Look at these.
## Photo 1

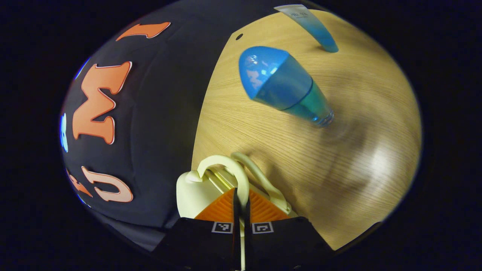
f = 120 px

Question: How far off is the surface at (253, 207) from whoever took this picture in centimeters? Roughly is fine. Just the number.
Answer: 9

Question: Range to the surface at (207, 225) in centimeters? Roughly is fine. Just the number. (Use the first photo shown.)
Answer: 6

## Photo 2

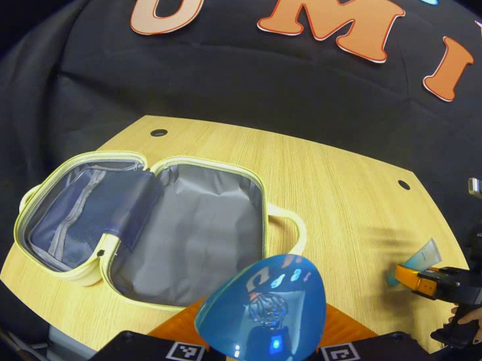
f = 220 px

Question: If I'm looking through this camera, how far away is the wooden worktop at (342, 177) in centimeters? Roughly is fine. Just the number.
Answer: 54

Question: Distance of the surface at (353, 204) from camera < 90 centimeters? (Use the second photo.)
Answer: Yes

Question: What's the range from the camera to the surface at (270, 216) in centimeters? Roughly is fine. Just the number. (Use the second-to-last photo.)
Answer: 8

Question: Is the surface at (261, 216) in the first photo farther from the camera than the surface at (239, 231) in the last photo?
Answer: No

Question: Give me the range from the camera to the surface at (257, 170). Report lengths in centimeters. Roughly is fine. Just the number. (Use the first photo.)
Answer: 14

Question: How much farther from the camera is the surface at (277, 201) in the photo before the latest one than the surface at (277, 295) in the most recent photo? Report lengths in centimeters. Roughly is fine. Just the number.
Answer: 4

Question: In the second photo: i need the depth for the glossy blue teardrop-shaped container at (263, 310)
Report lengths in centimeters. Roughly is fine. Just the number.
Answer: 8

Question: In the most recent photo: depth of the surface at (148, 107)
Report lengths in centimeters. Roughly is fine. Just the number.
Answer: 71

